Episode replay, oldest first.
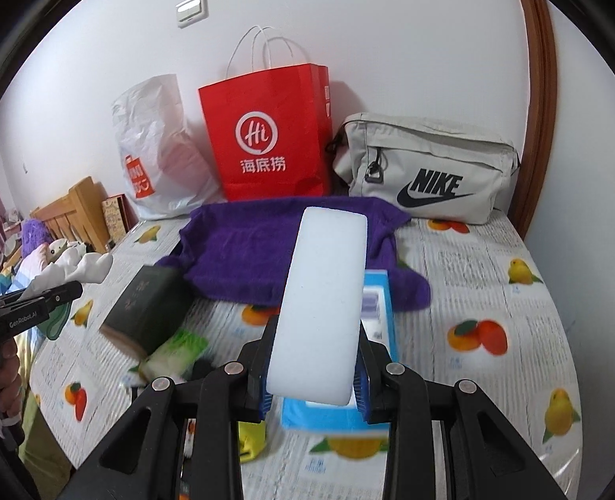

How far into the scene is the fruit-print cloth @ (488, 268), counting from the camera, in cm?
29.8 cm.
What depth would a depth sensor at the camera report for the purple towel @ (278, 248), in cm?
37.5 cm.
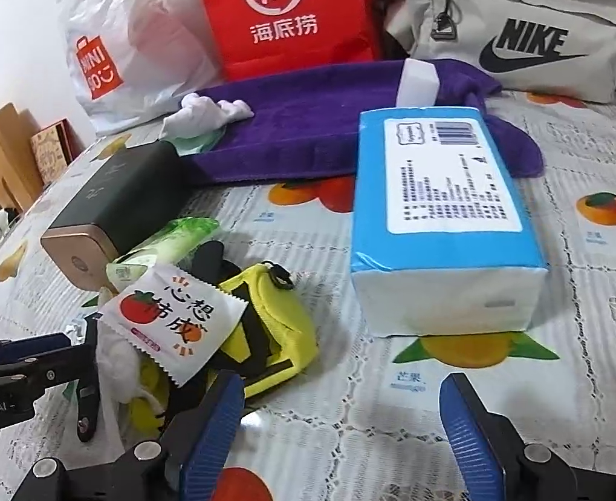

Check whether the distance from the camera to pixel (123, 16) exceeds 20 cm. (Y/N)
Y.
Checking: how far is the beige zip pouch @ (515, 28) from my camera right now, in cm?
33.3 cm.
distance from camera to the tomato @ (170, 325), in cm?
17.7 cm.
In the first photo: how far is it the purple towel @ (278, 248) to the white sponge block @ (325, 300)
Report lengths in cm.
29.5 cm.
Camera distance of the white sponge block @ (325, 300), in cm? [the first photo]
8.5 cm.
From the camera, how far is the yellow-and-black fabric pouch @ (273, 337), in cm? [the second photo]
18.1 cm.
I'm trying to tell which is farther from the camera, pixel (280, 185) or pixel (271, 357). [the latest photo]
Pixel (280, 185).
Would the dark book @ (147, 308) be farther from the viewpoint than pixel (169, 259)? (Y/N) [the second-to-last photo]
N.
